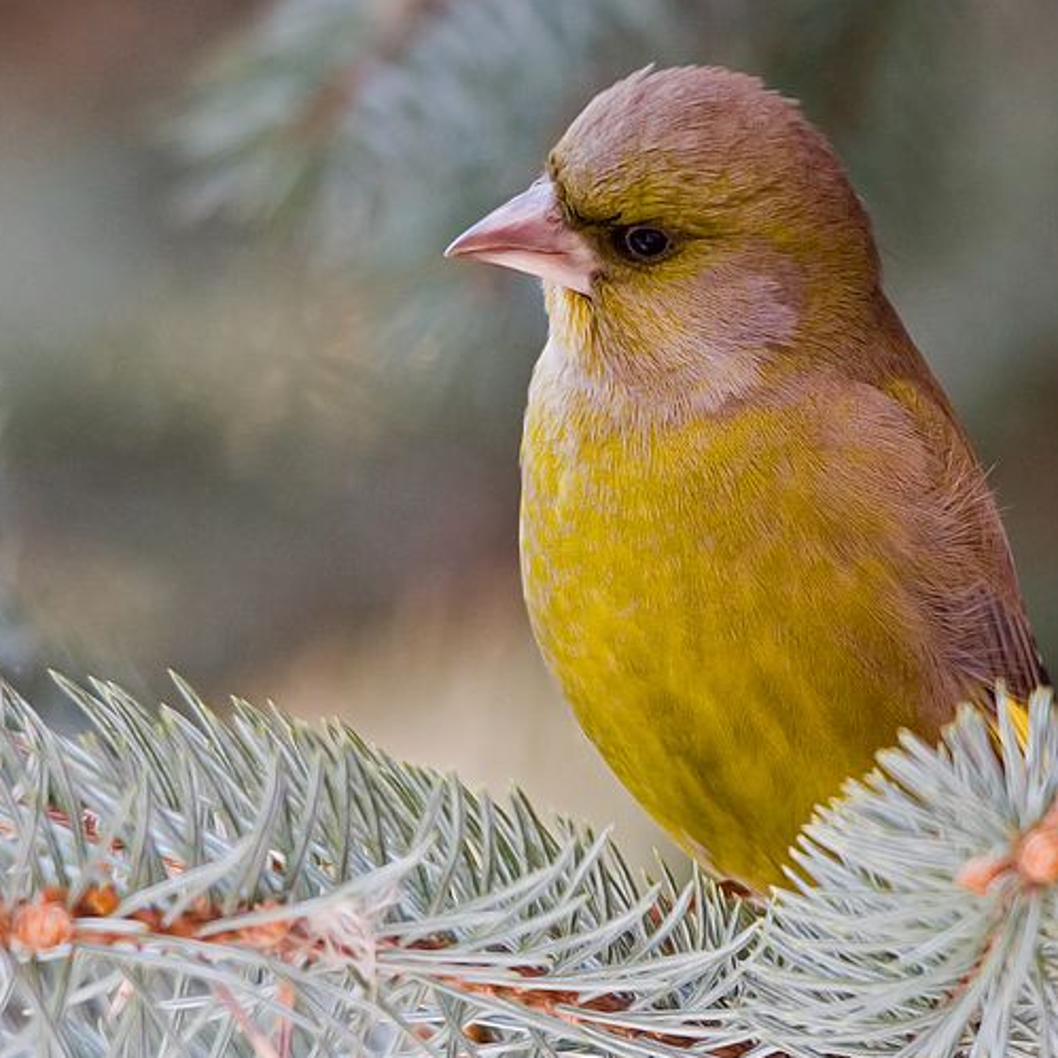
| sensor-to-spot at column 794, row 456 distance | 35cm |
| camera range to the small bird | 35cm |
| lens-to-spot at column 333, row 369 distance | 42cm |
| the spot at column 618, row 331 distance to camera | 36cm |
